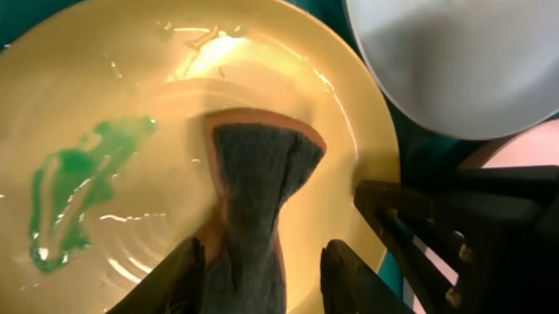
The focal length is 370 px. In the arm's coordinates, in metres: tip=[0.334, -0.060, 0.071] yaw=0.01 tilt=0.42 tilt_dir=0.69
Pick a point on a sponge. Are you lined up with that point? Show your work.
Sponge: pixel (254, 188)
Where the gripper would land: (219, 187)
Error right in the picture ~ 0.012 m
Error up in the picture ~ 0.001 m
Picture right, in the arm's axes = (cos(yaw), sin(yaw)) = (cos(0.01), sin(0.01)) = (1.000, 0.010)
Picture up, in the arm's axes = (-sin(yaw), cos(yaw)) = (-0.010, 1.000)
Move = error right * picture right + error up * picture up = 0.012 * (1.000, 0.010) + 0.001 * (-0.010, 1.000) = (0.012, 0.001) m
Target = tip + move = (0.334, -0.060) + (0.012, 0.001) = (0.346, -0.059) m
Length of the move = sqrt(0.012**2 + 0.001**2) = 0.012 m
Lined up (within 0.02 m)? 0.012 < 0.02, so yes
